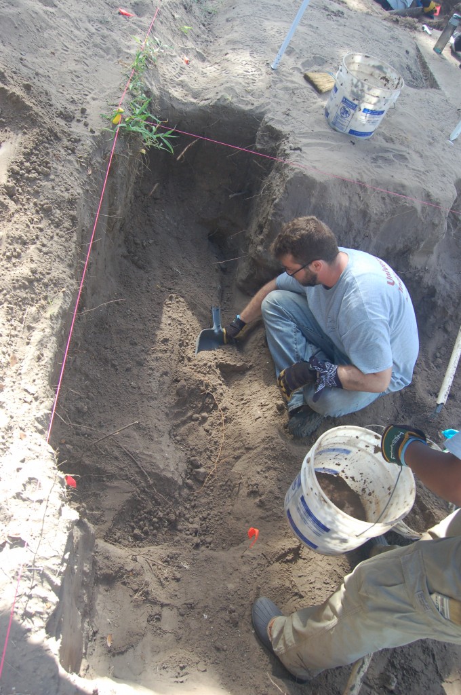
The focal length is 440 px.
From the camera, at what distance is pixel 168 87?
3051 mm

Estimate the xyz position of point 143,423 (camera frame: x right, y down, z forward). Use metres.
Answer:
(-0.47, 0.41, 2.40)

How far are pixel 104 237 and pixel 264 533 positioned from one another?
1.84m

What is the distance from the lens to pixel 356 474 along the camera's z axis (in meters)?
2.25

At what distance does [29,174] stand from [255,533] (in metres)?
2.07

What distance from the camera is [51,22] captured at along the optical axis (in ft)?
8.98

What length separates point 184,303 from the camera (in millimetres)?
3018

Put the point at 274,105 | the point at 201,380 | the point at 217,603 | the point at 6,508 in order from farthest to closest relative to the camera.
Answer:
the point at 274,105 > the point at 201,380 > the point at 217,603 > the point at 6,508

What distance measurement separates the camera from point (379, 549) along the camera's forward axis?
216cm

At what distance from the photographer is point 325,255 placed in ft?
7.22

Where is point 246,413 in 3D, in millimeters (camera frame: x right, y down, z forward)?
(95, 392, 2633)

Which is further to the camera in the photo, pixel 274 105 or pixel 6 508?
pixel 274 105

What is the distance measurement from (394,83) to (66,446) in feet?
10.6

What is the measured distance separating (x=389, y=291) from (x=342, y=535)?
1227 millimetres

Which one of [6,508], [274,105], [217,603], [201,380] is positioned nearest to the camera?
[6,508]

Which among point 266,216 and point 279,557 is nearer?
point 279,557

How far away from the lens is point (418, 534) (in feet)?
7.18

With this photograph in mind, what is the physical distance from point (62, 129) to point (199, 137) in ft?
3.52

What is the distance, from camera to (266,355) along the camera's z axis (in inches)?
114

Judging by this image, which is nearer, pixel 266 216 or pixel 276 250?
pixel 276 250

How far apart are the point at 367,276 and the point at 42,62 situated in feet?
7.22

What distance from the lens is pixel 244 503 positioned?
2295 mm

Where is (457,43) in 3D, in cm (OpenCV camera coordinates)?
(272, -365, 532)
